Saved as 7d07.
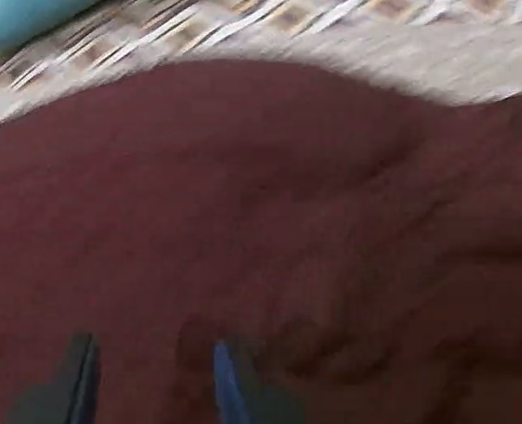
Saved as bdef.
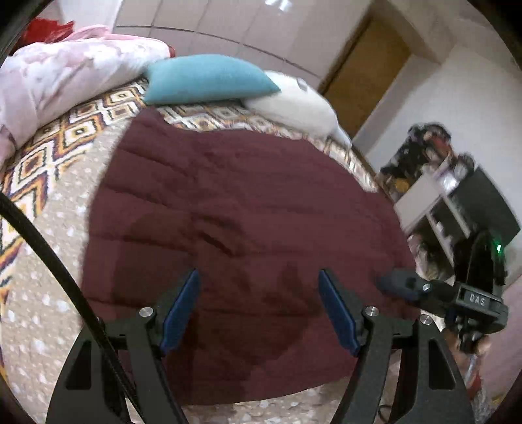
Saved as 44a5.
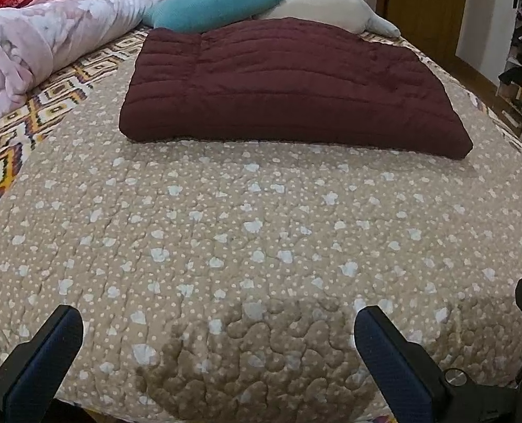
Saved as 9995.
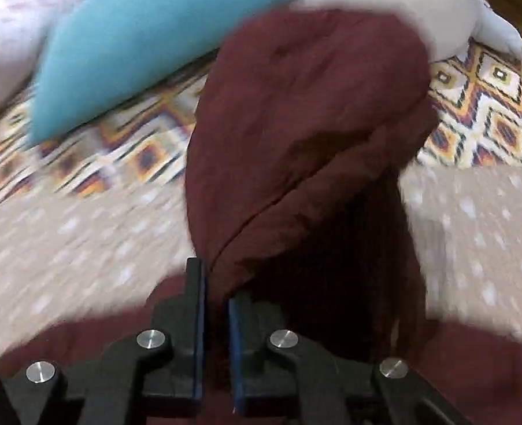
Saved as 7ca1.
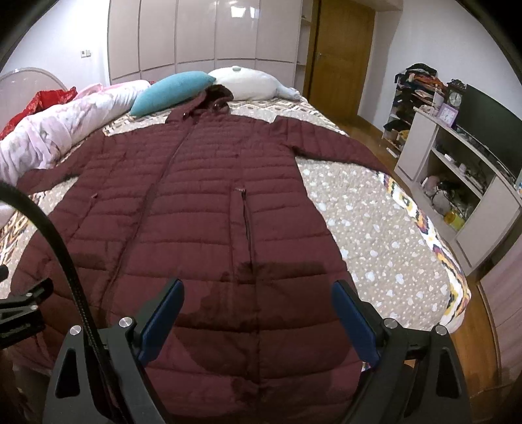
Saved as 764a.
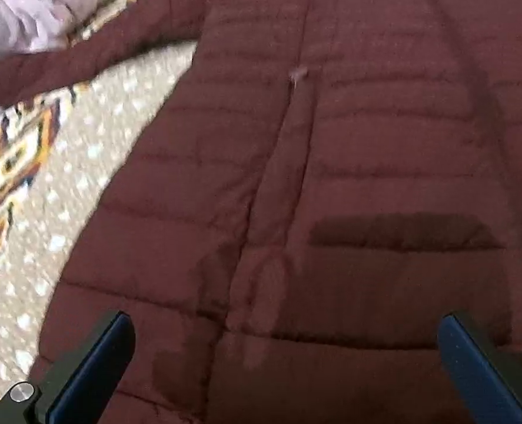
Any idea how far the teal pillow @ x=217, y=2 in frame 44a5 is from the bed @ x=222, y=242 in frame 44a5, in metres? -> approx 0.817 m
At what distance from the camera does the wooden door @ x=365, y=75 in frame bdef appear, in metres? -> 1.925 m from the camera.
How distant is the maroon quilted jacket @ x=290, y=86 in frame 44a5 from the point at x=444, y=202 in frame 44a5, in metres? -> Approximately 0.236 m.
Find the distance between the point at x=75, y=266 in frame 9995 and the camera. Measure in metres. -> It's 0.317 m away.
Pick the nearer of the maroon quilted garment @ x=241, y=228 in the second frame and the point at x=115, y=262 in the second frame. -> The point at x=115, y=262 in the second frame, by the look of it.
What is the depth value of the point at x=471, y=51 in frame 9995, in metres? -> Looks like 0.485 m.
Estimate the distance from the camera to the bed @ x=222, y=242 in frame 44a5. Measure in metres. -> Close to 0.291 m.
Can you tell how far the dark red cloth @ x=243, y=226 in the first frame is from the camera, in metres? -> 0.211 m from the camera.
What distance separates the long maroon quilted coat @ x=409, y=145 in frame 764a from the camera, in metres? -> Its depth is about 0.205 m.
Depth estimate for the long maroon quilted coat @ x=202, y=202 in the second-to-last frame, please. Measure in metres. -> That's 0.268 m.
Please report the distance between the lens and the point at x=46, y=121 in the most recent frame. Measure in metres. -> 0.363 m or so.
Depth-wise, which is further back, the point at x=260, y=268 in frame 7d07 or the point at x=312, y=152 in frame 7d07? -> The point at x=312, y=152 in frame 7d07 is deeper.
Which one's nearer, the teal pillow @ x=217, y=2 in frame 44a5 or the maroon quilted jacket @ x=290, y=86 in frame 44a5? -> I'd say the maroon quilted jacket.
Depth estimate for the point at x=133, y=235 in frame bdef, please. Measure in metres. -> Maybe 0.133 m.
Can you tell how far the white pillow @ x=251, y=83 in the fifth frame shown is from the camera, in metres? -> Depth: 0.764 m.
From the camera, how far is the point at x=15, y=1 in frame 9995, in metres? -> 0.509 m, roughly.
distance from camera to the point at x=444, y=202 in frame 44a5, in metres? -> Around 0.345 m.
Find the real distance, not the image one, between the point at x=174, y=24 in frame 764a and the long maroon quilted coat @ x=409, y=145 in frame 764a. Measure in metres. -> Best guess: 0.302 m.
